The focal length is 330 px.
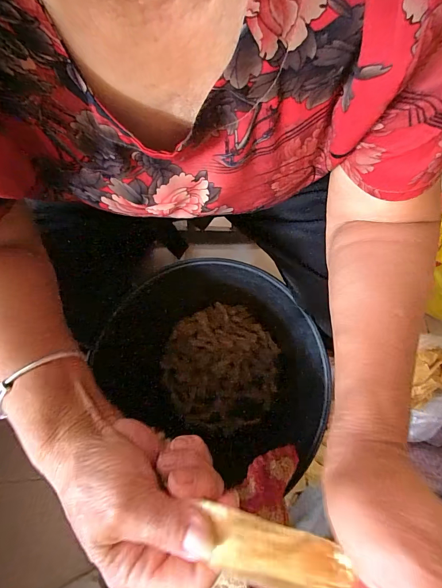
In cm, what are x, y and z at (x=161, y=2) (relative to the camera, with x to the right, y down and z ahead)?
(-3.0, -14.6, 14.7)

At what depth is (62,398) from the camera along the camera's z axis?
0.815 ft

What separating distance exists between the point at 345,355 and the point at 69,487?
183 mm

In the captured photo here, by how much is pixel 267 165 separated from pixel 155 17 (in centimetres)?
12.2

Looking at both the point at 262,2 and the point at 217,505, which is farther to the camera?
the point at 217,505

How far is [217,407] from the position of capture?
2.451 feet

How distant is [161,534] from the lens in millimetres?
192

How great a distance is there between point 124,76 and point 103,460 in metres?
0.224

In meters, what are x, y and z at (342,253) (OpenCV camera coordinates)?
(0.106, -0.037, 0.275)

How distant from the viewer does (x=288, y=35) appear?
0.157m

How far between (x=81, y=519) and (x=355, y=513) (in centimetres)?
14.1

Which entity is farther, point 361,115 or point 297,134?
point 297,134

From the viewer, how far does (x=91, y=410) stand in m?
0.249

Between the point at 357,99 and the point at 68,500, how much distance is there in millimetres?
277

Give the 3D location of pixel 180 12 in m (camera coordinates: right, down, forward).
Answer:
(-0.020, -0.145, 0.151)

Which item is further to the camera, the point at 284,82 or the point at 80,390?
the point at 80,390

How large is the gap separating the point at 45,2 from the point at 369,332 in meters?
0.263

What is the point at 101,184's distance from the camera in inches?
10.31

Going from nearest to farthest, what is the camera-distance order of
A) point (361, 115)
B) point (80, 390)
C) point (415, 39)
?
point (415, 39)
point (361, 115)
point (80, 390)

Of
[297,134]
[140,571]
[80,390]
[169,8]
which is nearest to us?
[169,8]

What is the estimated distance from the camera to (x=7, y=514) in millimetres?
916

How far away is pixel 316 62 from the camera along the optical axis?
0.170 m

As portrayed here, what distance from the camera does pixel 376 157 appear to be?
214 mm
